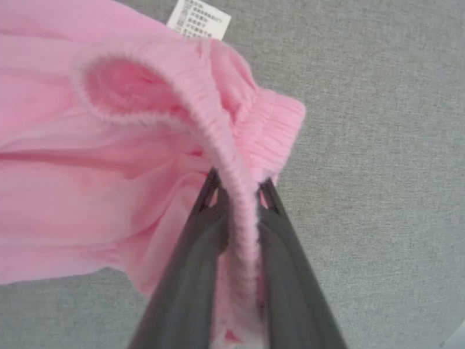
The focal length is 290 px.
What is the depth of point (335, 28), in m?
0.154
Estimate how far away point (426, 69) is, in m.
0.173
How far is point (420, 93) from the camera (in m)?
0.175
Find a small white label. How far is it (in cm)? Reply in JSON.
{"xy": [199, 17], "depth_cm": 14.0}
